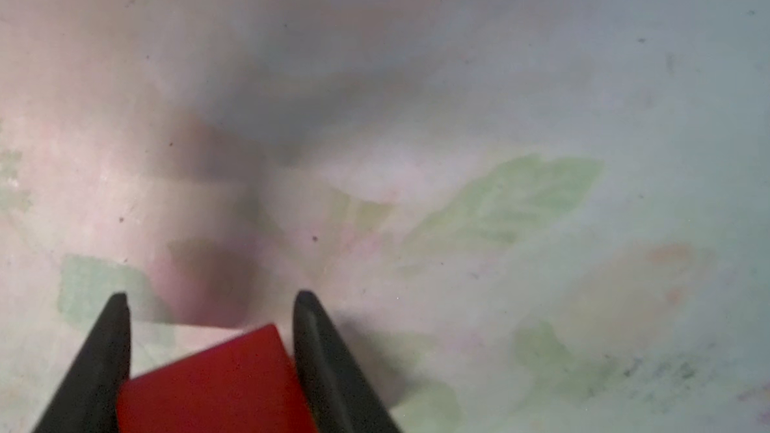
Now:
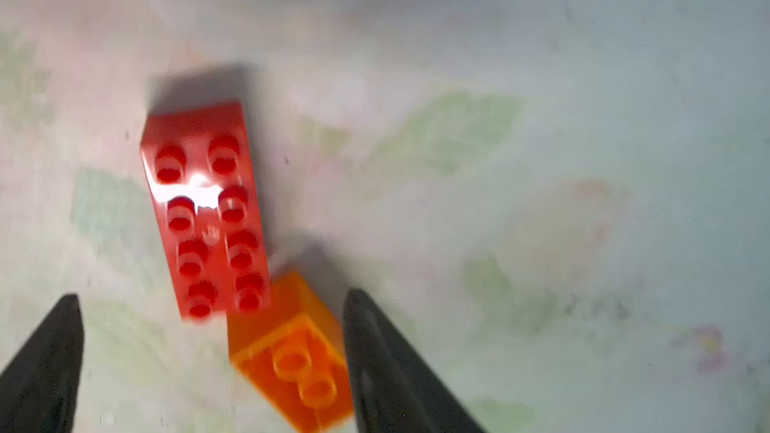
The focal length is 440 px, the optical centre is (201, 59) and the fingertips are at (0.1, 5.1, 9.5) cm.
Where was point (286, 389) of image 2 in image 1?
out of view
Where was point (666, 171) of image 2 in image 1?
[761, 230]
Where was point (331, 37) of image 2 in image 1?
[376, 100]
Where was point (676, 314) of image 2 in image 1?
[746, 371]
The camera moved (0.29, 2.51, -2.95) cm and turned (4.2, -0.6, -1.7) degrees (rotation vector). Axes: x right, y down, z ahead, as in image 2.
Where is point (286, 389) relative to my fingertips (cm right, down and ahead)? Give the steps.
Match in image 1: out of view, so can't triangulate
Depth by eye: about 15.5 cm
Right of the camera: about 3.0 cm
Down from the camera: about 10.8 cm
Offset = (right, down, depth) - fingertips = (3.0, 10.8, 15.5) - (0.1, 5.1, 9.5) = (2.9, 5.7, 6.0) cm
Would the fingertips close on that exact spot? no
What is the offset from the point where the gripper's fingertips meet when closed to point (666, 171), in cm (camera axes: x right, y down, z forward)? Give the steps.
Match in image 1: (761, 230)
Lens distortion: small
Without the rotation = (761, 230) rotated by (-4.2, 0.6, 1.7) degrees = (787, 289)
Shift in x = 787 - 666 = 121 px
Pixels from centre = 787 - 201 = 586 px
Depth = (focal length * move right - pixels from centre * move ahead) / shift = (440 * 0.29 - 586 * (-2.95)) / 121 = (127.6 - (-1728.7)) / 121 = 1856.3 / 121 = 15.3 cm
Right of the camera: about 16.2 cm
Down from the camera: about 3.6 cm
Offset = (right, down, depth) - fingertips = (16.2, 3.6, 15.3) - (0.1, 5.1, 9.5) = (16.1, -1.5, 5.8) cm
Would the fingertips close on that exact spot? no
